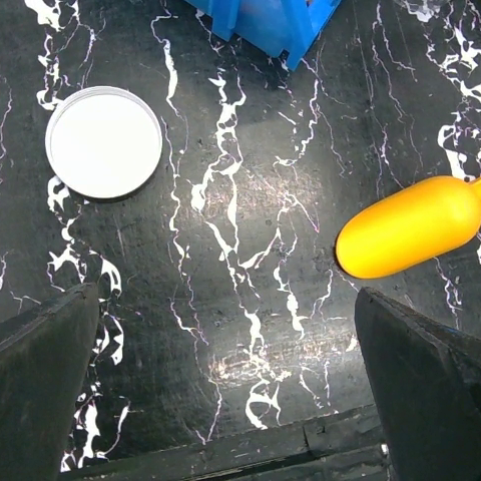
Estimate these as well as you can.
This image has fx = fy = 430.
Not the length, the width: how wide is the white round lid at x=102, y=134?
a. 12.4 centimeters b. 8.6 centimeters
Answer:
b
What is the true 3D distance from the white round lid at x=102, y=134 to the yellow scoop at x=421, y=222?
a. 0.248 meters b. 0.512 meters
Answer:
a
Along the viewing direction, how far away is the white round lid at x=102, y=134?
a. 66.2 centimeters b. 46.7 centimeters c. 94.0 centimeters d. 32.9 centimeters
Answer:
d
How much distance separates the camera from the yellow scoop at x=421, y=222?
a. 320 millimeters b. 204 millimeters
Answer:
a
